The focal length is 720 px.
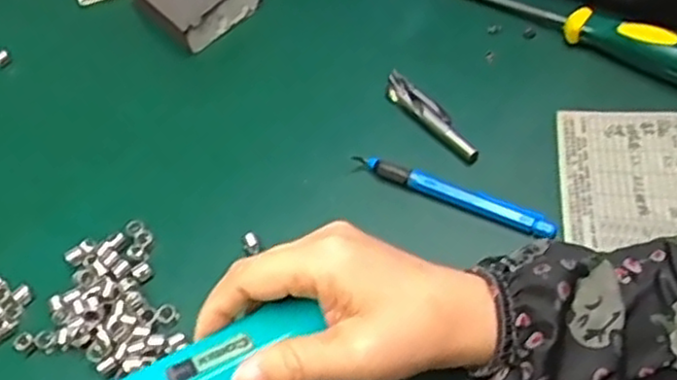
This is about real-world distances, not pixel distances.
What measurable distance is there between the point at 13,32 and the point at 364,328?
42.3 cm

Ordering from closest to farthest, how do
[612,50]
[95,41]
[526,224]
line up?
[526,224], [612,50], [95,41]

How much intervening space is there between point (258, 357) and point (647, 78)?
1.063ft

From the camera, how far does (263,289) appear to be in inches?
11.79

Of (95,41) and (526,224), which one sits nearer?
(526,224)

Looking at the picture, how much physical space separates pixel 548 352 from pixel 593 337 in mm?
25

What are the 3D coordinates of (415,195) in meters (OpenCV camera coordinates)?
(0.047, 0.004, 0.433)

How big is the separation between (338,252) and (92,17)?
36.6cm

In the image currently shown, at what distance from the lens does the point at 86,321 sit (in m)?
0.398

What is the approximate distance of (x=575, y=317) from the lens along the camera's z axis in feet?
0.993

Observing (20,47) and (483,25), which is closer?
(483,25)

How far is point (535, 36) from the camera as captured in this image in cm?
49.3

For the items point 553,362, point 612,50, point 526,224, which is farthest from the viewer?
point 612,50

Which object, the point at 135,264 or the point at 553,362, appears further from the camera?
the point at 135,264

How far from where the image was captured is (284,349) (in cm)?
29.1

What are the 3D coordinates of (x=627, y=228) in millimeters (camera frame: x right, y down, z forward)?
(163, 22, 399)

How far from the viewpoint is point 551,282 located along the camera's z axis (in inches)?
11.82

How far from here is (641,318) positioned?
304 mm

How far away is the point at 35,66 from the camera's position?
21.76 inches

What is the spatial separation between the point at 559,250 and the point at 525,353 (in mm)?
59

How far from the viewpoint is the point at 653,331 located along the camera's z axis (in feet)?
1.002

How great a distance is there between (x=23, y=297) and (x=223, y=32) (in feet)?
0.752

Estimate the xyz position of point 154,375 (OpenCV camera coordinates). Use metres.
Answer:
(-0.074, 0.074, 0.294)
